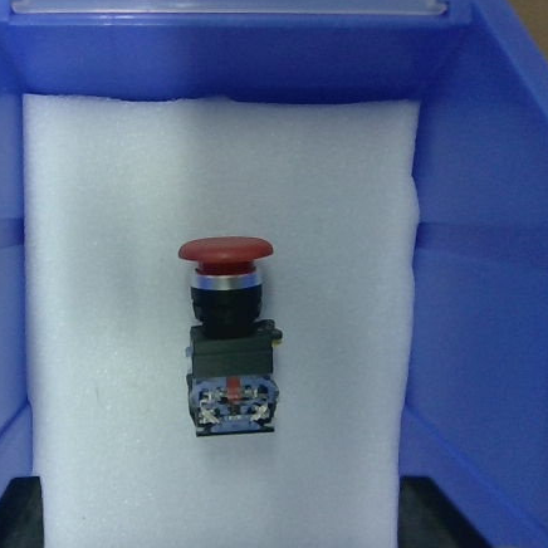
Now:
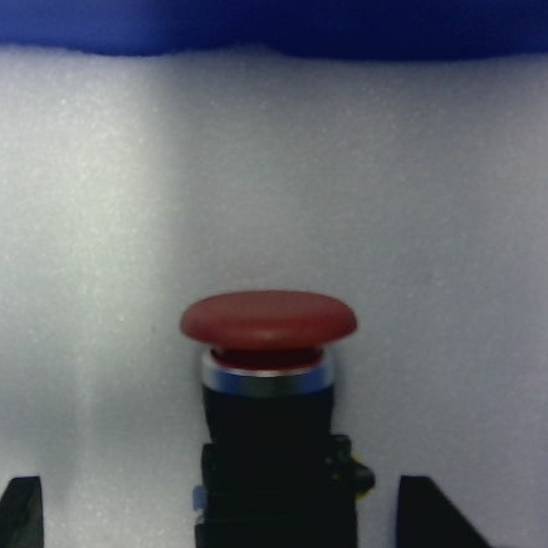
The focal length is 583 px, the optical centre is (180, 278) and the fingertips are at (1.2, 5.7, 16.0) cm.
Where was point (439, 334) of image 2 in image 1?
[326, 262]
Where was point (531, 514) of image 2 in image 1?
[380, 367]
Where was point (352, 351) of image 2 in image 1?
[277, 272]
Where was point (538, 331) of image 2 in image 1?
[383, 259]
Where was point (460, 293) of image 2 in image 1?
[338, 238]
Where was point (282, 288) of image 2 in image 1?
[235, 235]
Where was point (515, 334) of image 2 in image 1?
[370, 261]
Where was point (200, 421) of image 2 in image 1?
[189, 311]
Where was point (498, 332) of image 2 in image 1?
[360, 260]
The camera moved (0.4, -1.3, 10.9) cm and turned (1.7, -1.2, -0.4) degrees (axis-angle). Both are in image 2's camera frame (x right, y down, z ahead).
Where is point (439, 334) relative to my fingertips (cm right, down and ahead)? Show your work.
Match in image 1: (326, 262)
Lens distortion: small
With the camera's turn undone = (326, 262) rotated by (-1.7, 1.2, 0.4) degrees = (339, 280)
Shift in x = 339 - 439 = -100 px
Pixels from centre = 339 - 180 = 159 px
Depth = (focal length × move right - pixels from centre × move ahead) / shift = (583 × 0.4 - 159 × 10.9) / (-100) = (233.2 - 1733.1) / (-100) = -1499.9 / (-100) = 15.0 cm
Right of the camera = (x - centre x) × depth / focal length = (439 - 180) × 15.0 / 583 = 6.7 cm
Down from the camera = (y - centre y) × depth / focal length = (334 - 278) × 15.0 / 583 = 1.4 cm
From the fingertips = (right, down, depth) - fingertips = (6.7, 1.4, 15.0) - (1.2, 5.7, 16.0) = (5.5, -4.3, -1.0) cm
Between the fingers? no
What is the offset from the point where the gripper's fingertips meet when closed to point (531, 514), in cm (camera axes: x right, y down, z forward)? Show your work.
Match in image 1: (380, 367)
Lens distortion: small
With the camera's turn undone = (380, 367) rotated by (-1.7, 1.2, 0.4) degrees = (394, 387)
Shift in x = 394 - 531 = -137 px
Pixels from centre = 394 - 180 = 214 px
Depth = (focal length × move right - pixels from centre × move ahead) / shift = (583 × 0.4 - 214 × 10.9) / (-137) = (233.2 - 2332.6) / (-137) = -2099.4 / (-137) = 15.3 cm
Right of the camera = (x - centre x) × depth / focal length = (531 - 180) × 15.3 / 583 = 9.2 cm
Down from the camera = (y - centre y) × depth / focal length = (514 - 278) × 15.3 / 583 = 6.2 cm
From the fingertips = (right, down, depth) - fingertips = (9.2, 6.2, 15.3) - (1.2, 5.7, 16.0) = (8.0, 0.5, -0.7) cm
Between the fingers? no
